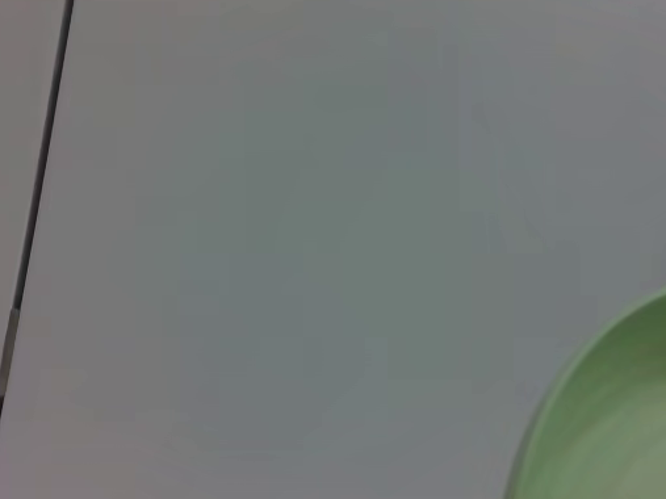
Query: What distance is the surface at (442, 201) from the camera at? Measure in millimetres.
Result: I'd estimate 450 mm.
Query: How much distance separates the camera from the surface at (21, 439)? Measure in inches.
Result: Maybe 16.2 in.
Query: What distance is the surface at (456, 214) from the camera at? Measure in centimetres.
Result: Somewhere near 45.1 cm.
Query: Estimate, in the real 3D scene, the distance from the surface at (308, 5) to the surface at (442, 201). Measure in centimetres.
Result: Just about 13.2 cm.
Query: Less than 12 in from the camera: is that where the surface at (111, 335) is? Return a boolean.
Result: False
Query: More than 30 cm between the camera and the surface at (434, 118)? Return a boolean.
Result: True
